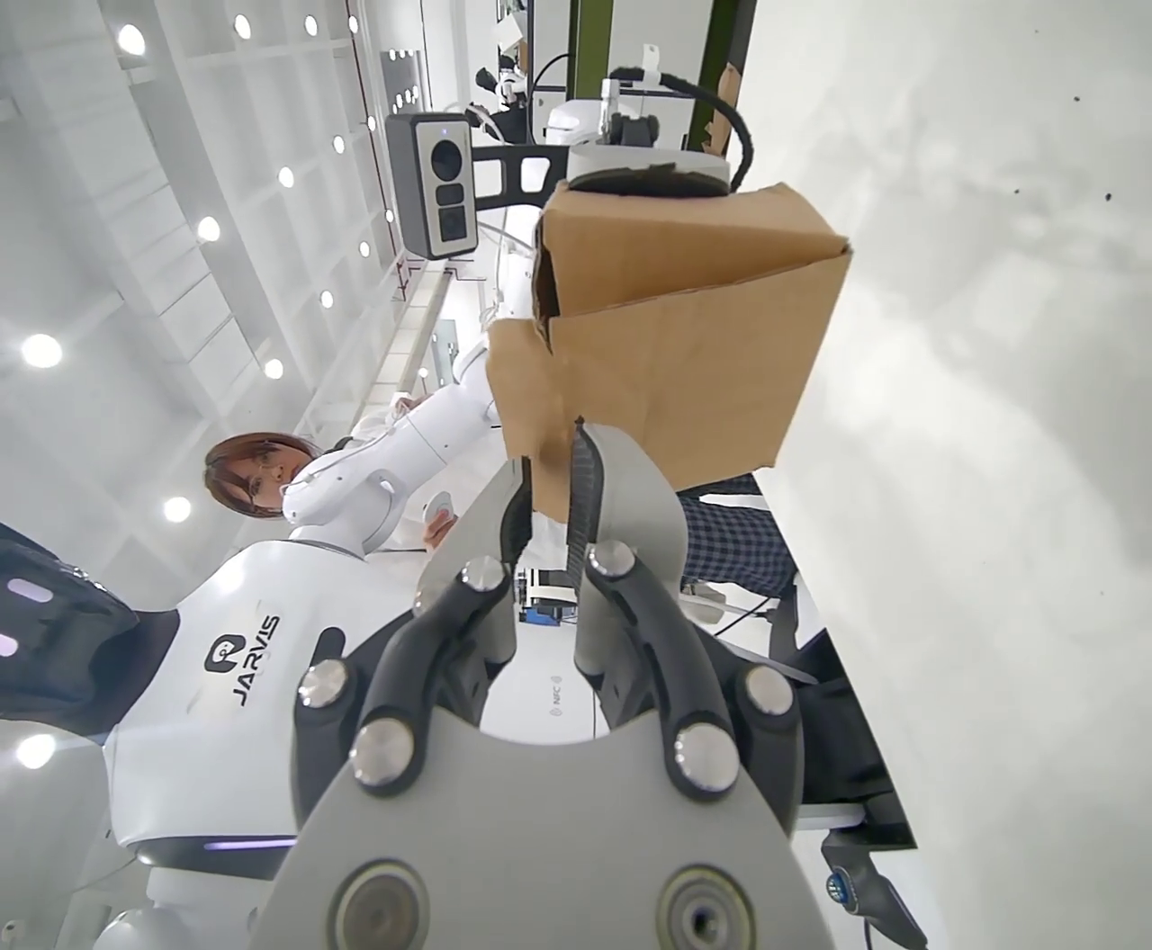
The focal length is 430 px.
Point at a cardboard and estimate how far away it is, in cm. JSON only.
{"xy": [681, 321], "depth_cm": 12.2}
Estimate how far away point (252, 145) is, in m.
3.808
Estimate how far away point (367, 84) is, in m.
5.177
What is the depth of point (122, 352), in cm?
319.2
